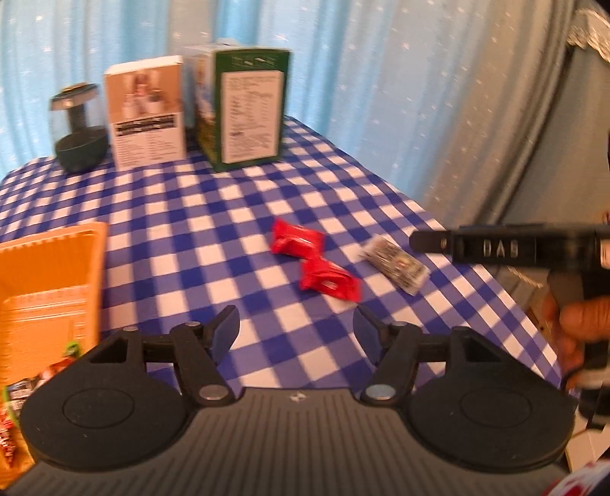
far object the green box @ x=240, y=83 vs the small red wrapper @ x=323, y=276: green box
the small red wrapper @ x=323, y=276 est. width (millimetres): 32
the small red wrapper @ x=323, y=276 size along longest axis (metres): 0.06
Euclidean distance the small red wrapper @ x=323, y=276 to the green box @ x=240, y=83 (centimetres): 30
